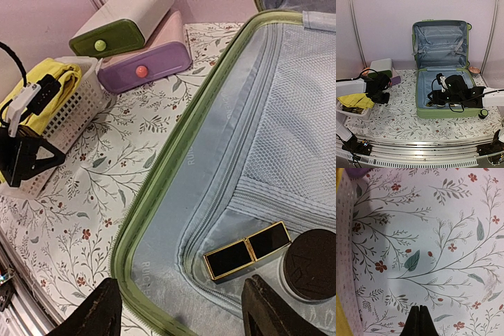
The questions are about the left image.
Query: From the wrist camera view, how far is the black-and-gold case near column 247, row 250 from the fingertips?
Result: 10.6 centimeters
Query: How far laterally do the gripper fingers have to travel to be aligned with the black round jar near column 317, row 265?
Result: right 11.2 centimeters
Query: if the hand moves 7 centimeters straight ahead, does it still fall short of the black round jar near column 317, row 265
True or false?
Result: false
